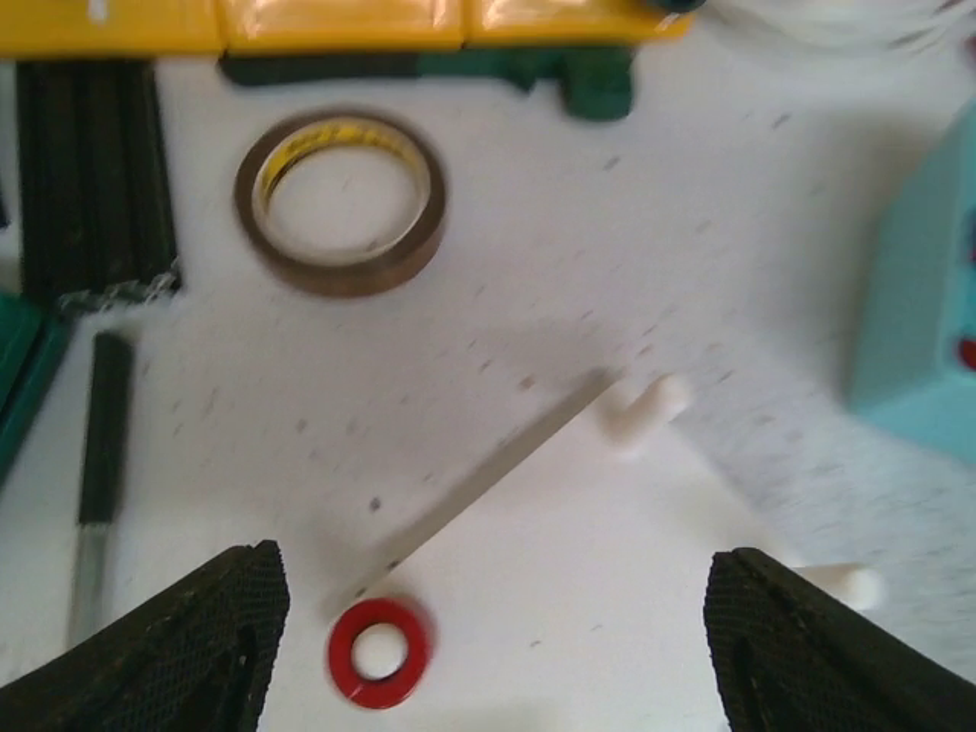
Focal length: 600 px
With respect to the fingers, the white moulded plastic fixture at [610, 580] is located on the right.
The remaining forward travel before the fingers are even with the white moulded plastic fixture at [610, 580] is 10.5 cm.
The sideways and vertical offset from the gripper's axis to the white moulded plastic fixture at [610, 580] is 4.3 cm to the right and 10.3 cm down.
